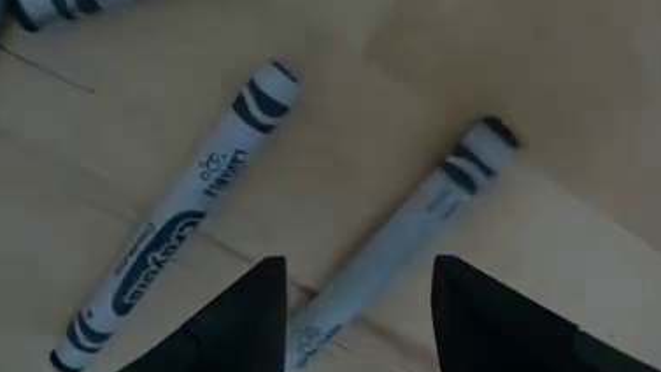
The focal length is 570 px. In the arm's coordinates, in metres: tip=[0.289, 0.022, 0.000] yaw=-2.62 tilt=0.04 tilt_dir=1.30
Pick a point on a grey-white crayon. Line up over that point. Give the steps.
Grey-white crayon: at (407, 248)
Where the gripper would land: (365, 259)
Offset right in the image ~ 0.009 m
Offset up in the image ~ 0.003 m
Image right, in the arm's axes = (cos(yaw), sin(yaw)) = (cos(-2.62), sin(-2.62)) = (-0.867, -0.498)
Image up, in the arm's axes = (-sin(yaw), cos(yaw)) = (0.498, -0.867)
Move = offset right * image right + offset up * image up = 0.009 * (-0.867, -0.498) + 0.003 * (0.498, -0.867) = (-0.006, -0.007) m
Target = tip + move = (0.289, 0.022) + (-0.006, -0.007) = (0.283, 0.015) m
Length of the move = sqrt((-0.006)**2 + (-0.007)**2) = 0.009 m
Lined up before the move (within 0.02 m)? 0.009 < 0.02, so yes
